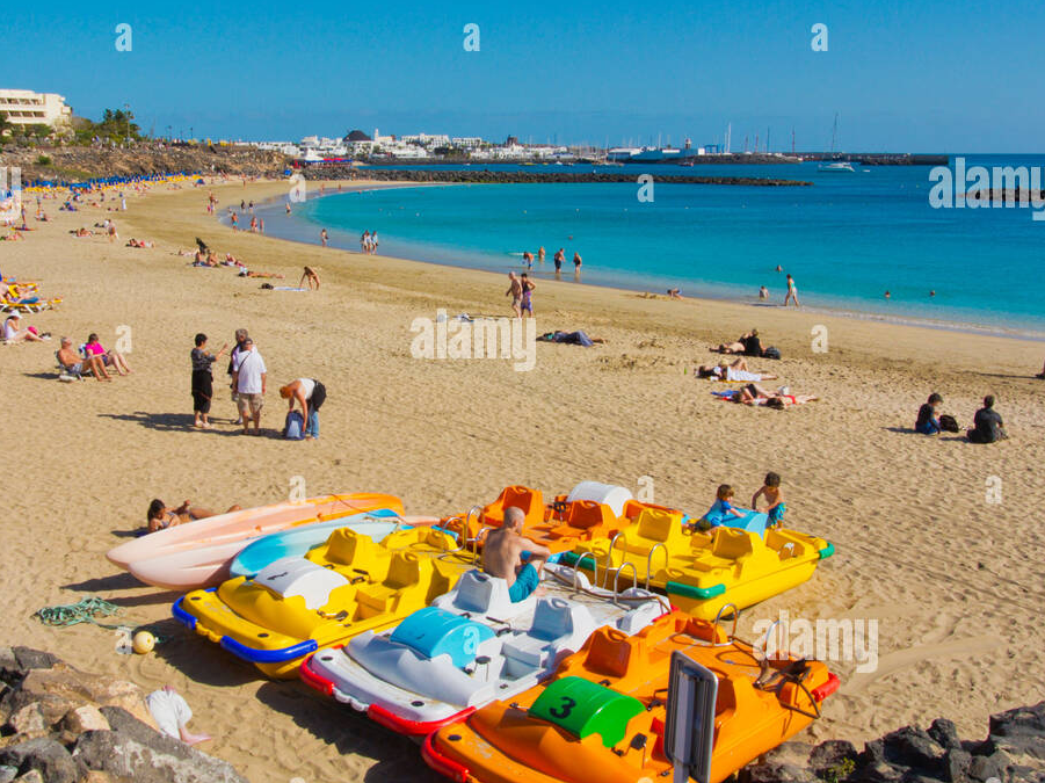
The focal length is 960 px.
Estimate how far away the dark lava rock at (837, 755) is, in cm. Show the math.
Edges: (809, 766), (858, 753)
Physical span ≈ 31.6 cm
Span in the image = sqrt((858 - 809)^2 + (766 - 753)^2) = 51 px
Depth = focal length * physical span / span in the image = 960 * 31.6 / 51 = 594.8 cm
